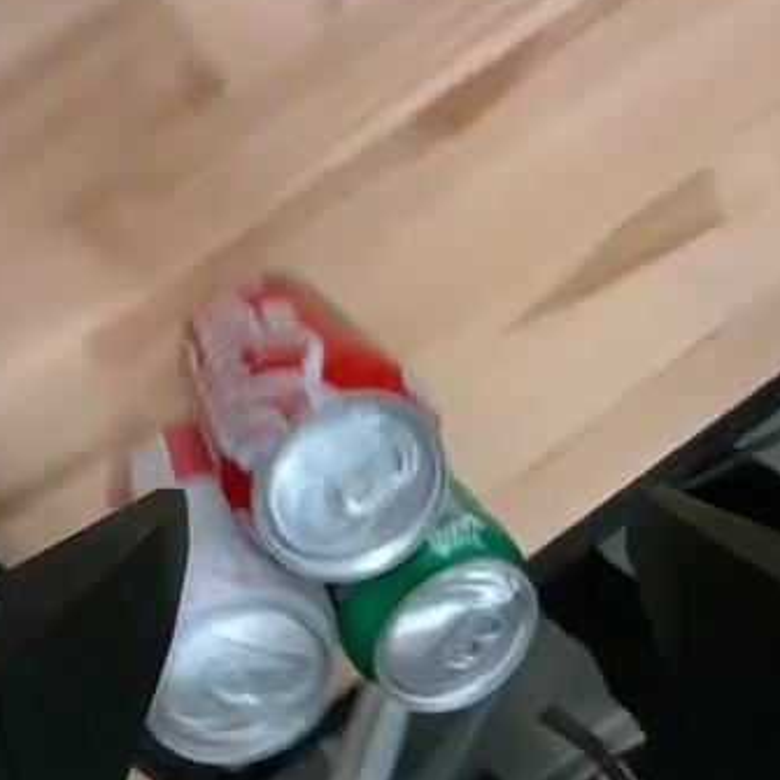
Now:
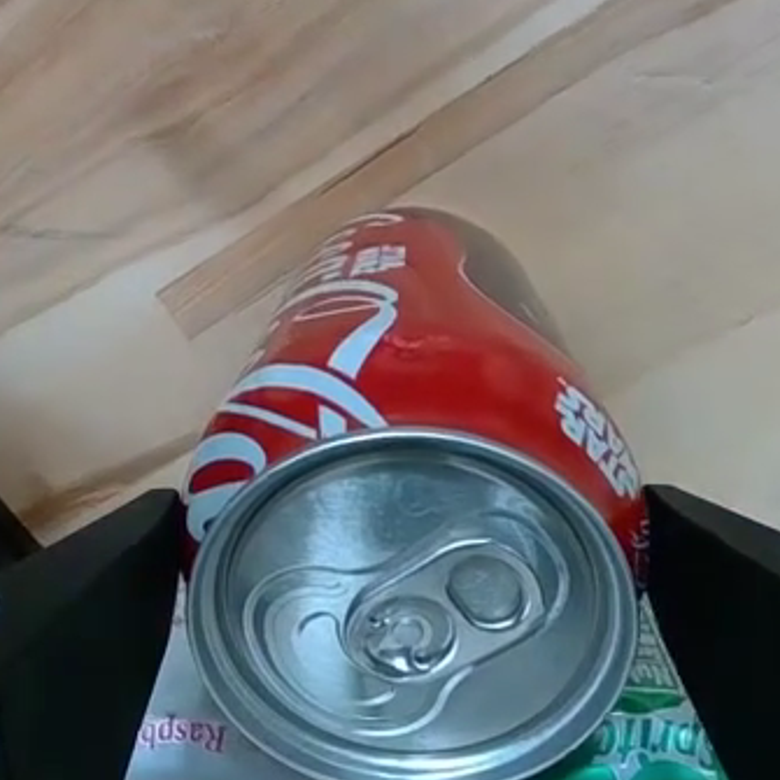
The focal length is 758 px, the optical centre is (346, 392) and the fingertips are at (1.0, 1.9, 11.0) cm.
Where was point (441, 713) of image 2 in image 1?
[373, 525]
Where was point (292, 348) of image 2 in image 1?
[267, 365]
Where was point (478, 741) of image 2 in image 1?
[390, 536]
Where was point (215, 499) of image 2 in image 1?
[254, 447]
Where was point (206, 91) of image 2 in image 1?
[122, 203]
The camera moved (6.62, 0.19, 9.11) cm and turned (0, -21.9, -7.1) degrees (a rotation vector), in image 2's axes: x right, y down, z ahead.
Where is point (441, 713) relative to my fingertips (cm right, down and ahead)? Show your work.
In image 1: (373, 525)
Lens distortion: small
Without the rotation = (373, 525) rotated by (0, 21.9, 7.1) degrees = (663, 558)
Shift in x = 663 - 441 = 222 px
Pixels from centre = 663 - 346 = 317 px
Depth = (focal length * move right - pixels from centre * move ahead) / shift = (758 * 6.62 - 317 * 9.11) / 222 = (5017.96 - 2887.87) / 222 = 2130.09 / 222 = 9.6 cm
Right of the camera = (x - centre x) * depth / focal length = (441 - 346) * 9.6 / 758 = 1.2 cm
Down from the camera = (y - centre y) * depth / focal length = (713 - 392) * 9.6 / 758 = 4.1 cm
From the fingertips = (right, down, depth) - fingertips = (1.2, 4.1, 9.6) - (1.0, 1.9, 11.0) = (0.2, 2.2, -1.4) cm
Between the fingers? maybe
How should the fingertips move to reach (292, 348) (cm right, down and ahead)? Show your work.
In image 1: (267, 365)
Lens distortion: small
Without the rotation = (267, 365) rotated by (0, 21.9, 7.1) degrees = (566, 373)
Shift in x = 566 - 292 = 274 px
Pixels from centre = 566 - 346 = 220 px
Depth = (focal length * move right - pixels from centre * move ahead) / shift = (758 * 6.62 - 220 * 9.11) / 274 = (5017.96 - 2004.2) / 274 = 3013.76 / 274 = 11.0 cm
Right of the camera = (x - centre x) * depth / focal length = (292 - 346) * 11.0 / 758 = -0.8 cm
Down from the camera = (y - centre y) * depth / focal length = (348 - 392) * 11.0 / 758 = -0.6 cm
From the fingertips = (right, down, depth) - fingertips = (-0.8, -0.6, 11.0) - (1.0, 1.9, 11.0) = (-1.8, -2.5, 0.0) cm
Between the fingers? no
